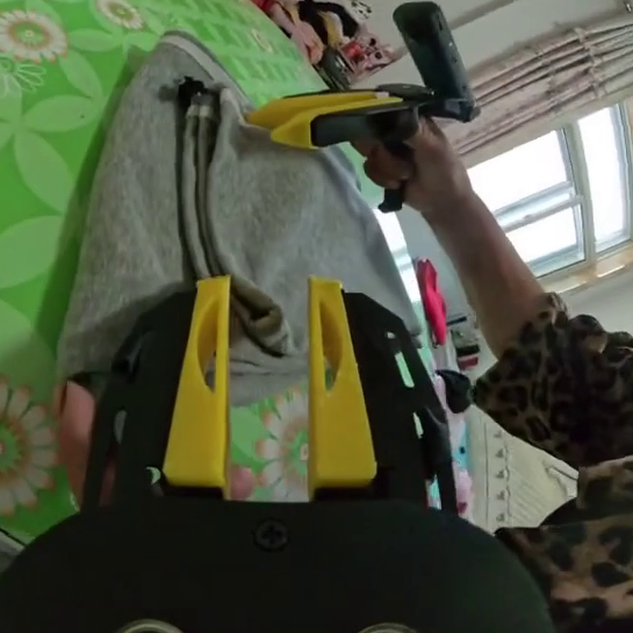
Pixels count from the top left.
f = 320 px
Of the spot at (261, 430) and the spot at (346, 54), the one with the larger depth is the spot at (346, 54).
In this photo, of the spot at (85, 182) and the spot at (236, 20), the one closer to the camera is the spot at (85, 182).
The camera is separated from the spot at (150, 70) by nine inches.
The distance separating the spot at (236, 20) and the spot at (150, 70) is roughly twenty-one inches.
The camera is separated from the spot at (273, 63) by twenty-four inches.
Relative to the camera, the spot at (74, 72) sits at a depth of seven inches.
